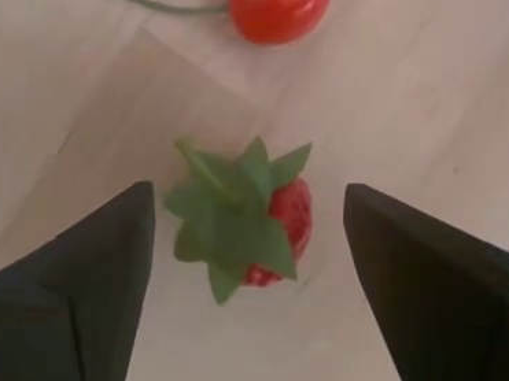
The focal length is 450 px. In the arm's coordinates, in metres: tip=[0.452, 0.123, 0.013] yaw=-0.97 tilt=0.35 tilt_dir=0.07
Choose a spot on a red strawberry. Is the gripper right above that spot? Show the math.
Red strawberry: pixel (290, 200)
Spot straight below the gripper: (242, 211)
Error right in the image ≈ 0.012 m
Error up in the image ≈ 0.002 m
Image right, in the arm's axes = (cos(yaw), sin(yaw)) = (cos(-0.97), sin(-0.97)) = (0.565, -0.825)
Image up, in the arm's axes = (-sin(yaw), cos(yaw)) = (0.825, 0.565)
Move = error right · image right + error up · image up = 0.012 · (0.565, -0.825) + 0.002 · (0.825, 0.565) = (0.008, -0.009) m
New position = tip + move = (0.452, 0.123) + (0.008, -0.009) = (0.460, 0.114) m
Length of the move = √(0.008² + (-0.009)²) = 0.012 m
Lined up (within 0.02 m)? 0.012 < 0.02, so yes
